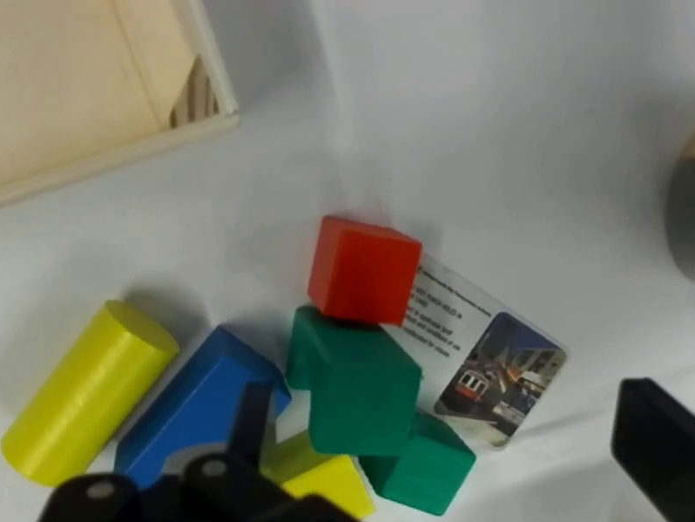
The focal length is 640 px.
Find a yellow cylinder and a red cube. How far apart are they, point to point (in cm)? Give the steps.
Yellow cylinder: at (89, 392), depth ≈ 20.0 cm
Red cube: at (367, 273), depth ≈ 21.0 cm
Offset in the image plane ≈ 9.6 cm
Depth offset = 21.0 − 20.0 = 1.0 cm
Distance = √(offset in the image plane² + depth offset²) = √(9.6² + 1.0²) = 9.7 cm
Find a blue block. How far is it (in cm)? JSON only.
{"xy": [193, 404], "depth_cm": 20.7}
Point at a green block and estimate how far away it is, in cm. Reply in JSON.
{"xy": [365, 396], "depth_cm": 18.7}
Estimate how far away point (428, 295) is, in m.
0.248
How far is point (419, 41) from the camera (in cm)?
21.8
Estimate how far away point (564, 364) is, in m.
0.271
